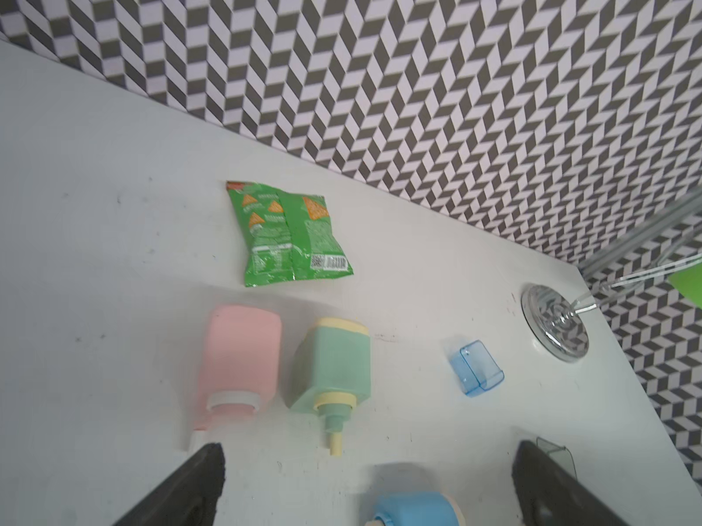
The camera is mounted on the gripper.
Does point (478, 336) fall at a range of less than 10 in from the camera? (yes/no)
no

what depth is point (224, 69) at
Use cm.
42.4

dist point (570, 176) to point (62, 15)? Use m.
0.807

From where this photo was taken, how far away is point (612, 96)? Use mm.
473

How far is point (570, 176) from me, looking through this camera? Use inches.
22.8

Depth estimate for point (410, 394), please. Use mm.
351

